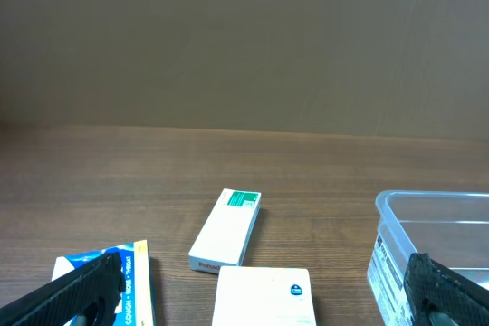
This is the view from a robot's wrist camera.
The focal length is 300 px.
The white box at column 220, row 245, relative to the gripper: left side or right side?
left

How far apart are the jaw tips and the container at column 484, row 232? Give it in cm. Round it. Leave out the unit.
30

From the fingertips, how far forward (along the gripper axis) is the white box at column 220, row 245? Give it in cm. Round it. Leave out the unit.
16

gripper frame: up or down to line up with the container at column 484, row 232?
down

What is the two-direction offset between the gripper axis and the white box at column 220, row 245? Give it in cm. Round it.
left: 5 and down: 14

